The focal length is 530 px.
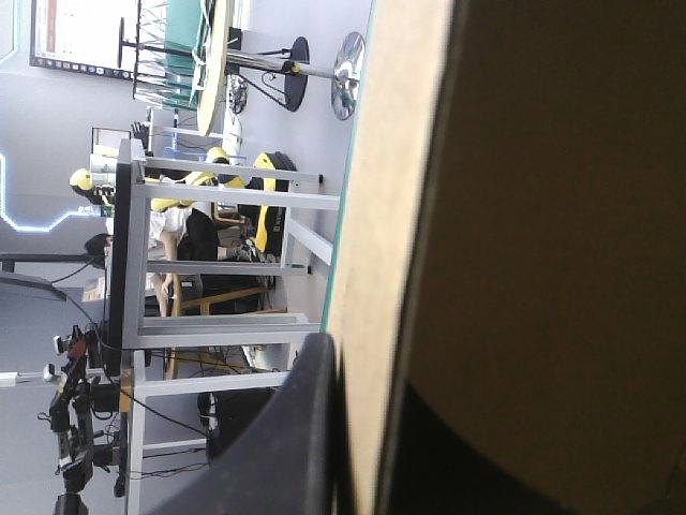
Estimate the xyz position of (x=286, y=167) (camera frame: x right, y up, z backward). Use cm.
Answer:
(-38.2, 46.3, -388.4)

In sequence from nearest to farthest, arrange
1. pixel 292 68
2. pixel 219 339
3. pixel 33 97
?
pixel 219 339, pixel 292 68, pixel 33 97

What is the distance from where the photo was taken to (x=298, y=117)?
12.249 feet

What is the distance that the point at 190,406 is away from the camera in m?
3.843

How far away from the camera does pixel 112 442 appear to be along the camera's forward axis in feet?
8.395

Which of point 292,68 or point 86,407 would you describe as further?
point 292,68

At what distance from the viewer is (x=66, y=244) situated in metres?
4.841

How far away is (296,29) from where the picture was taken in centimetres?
375.7

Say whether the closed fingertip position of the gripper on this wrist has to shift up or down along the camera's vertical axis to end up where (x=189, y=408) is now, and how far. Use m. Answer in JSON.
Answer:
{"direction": "down", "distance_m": 1.245}

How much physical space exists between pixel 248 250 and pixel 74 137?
216.6 centimetres

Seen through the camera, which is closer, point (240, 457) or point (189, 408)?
point (240, 457)

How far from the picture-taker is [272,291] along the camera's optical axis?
13.860 ft

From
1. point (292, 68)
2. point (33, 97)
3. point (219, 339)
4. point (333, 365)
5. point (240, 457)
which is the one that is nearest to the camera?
point (240, 457)

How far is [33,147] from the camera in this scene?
483.8 centimetres

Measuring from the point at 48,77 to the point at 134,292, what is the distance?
3841mm

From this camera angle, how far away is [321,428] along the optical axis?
7.9cm

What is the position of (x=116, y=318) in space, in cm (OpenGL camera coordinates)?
(-83.4, -32.8, -200.3)

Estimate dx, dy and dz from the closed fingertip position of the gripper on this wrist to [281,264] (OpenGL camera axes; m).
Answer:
(-0.402, -0.203, -3.573)

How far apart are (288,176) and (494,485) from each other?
348.4cm

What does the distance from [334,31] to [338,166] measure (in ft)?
2.636

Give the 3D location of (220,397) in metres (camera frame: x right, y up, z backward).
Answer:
(-0.732, -1.031, -3.294)

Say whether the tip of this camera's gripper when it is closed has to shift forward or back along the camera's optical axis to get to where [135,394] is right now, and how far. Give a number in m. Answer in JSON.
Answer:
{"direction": "forward", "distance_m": 2.283}

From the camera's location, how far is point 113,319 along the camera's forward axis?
6.569ft

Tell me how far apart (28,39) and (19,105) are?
61.2 centimetres

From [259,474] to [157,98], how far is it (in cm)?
378.1

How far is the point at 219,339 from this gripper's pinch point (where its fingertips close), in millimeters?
2291

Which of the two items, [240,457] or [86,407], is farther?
[86,407]
